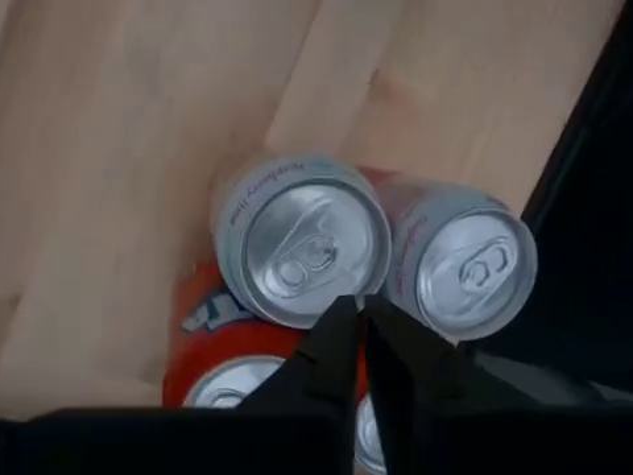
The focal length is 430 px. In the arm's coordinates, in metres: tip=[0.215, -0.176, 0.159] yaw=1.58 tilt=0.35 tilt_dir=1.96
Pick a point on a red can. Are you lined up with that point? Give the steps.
Red can: pixel (220, 376)
Where the gripper would land: (306, 273)
Error right in the image: about -0.030 m
Error up in the image: about -0.036 m
Image right, in the arm's axes = (cos(yaw), sin(yaw)) = (cos(1.58), sin(1.58)) = (-0.009, 1.000)
Image up, in the arm's axes = (-sin(yaw), cos(yaw)) = (-1.000, -0.009)
Move = error right * image right + error up * image up = -0.030 * (-0.009, 1.000) + (-0.036) * (-1.000, -0.009) = (0.036, -0.030) m
Goal = tip + move = (0.215, -0.176) + (0.036, -0.030) = (0.251, -0.206) m
Distance to move = sqrt(0.036^2 + (-0.030)^2) = 0.047 m
Lined up (within 0.02 m)? 0.047 >= 0.02, so no
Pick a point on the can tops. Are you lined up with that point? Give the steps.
Can tops: pixel (344, 285)
Where the gripper would land: (306, 273)
Error right in the image: about 0.014 m
Error up in the image: about -0.005 m
Image right, in the arm's axes = (cos(yaw), sin(yaw)) = (cos(1.58), sin(1.58)) = (-0.009, 1.000)
Image up, in the arm's axes = (-sin(yaw), cos(yaw)) = (-1.000, -0.009)
Move = error right * image right + error up * image up = 0.014 * (-0.009, 1.000) + (-0.005) * (-1.000, -0.009) = (0.005, 0.014) m
Goal = tip + move = (0.215, -0.176) + (0.005, 0.014) = (0.220, -0.162) m
Distance to move = sqrt(0.005^2 + 0.014^2) = 0.015 m
Lined up (within 0.02 m)? 0.015 < 0.02, so yes
